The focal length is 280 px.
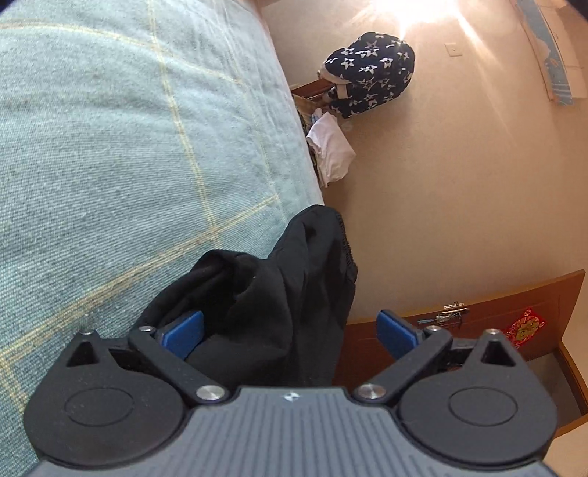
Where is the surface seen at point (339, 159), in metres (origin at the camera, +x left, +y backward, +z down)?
(-0.195, -1.082, -0.365)

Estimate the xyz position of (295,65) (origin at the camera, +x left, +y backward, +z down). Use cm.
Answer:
(-1.9, -126.4, -100.3)

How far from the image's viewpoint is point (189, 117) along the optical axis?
0.191 metres

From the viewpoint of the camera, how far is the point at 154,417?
4.9 cm

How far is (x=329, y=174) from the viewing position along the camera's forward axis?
107.9cm

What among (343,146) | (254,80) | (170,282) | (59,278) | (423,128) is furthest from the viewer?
(423,128)

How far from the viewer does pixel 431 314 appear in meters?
1.315

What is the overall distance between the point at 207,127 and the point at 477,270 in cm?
165.5

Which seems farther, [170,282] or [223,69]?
[223,69]

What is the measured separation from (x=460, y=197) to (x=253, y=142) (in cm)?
139.9

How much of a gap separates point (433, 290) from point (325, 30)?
5.386 feet

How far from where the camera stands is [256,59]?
358 mm

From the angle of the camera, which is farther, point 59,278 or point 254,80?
point 254,80

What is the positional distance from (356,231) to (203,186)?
1.396 m

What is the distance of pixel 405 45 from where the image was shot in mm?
826

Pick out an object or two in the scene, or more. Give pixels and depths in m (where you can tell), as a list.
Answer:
- bunched black fabric garment [279,290]
- pale green quilted bed cover [110,147]: 0.118 m

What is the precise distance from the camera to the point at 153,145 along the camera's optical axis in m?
0.151

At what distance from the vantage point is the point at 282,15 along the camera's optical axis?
1.173 m
